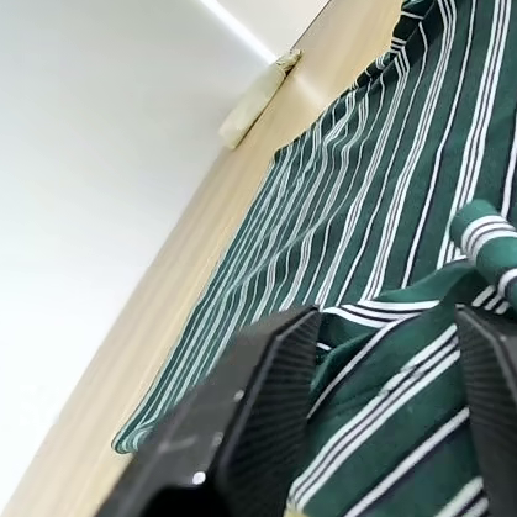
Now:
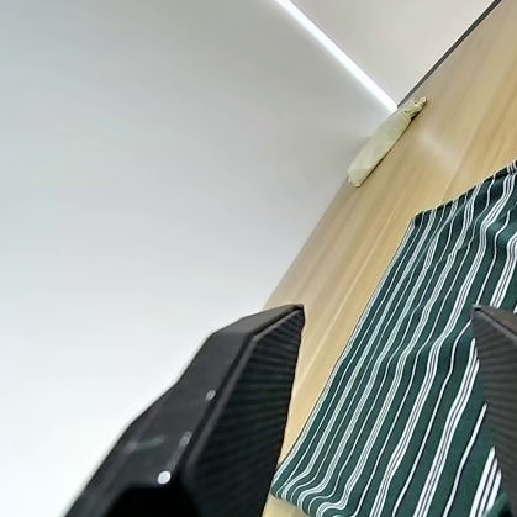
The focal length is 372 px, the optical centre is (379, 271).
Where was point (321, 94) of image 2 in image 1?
[182, 44]
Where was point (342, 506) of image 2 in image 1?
hidden
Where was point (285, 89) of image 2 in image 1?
[134, 36]
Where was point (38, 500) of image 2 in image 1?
out of view
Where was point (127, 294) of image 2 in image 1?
out of view
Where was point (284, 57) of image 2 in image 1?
out of view
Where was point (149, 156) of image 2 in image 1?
out of view
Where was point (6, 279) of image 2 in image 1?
out of view
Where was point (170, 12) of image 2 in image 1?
out of view
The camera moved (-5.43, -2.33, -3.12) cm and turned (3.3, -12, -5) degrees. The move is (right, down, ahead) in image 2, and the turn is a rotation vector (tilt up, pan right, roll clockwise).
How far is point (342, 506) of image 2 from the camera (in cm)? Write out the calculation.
Same point in image 1: hidden, so can't triangulate
Estimated depth ≈ 23.6 cm
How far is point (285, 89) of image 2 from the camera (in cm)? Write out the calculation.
Same point in image 1: (134, 36)
Lens distortion: small
Without the rotation = (134, 36) rotated by (-3.3, 12, 5) degrees = (256, 71)
Parallax in x = 256 − 285 = -29 px
Pixels from centre = 256 − 379 = -123 px
Depth = (focal length × move right − pixels from centre × move ahead) ÷ parallax = (372 × (-5.43) − (-123) × (-3.12)) ÷ (-29) = (-2019.96 − 383.76) ÷ (-29) = -2403.72 ÷ (-29) = 82.9 cm
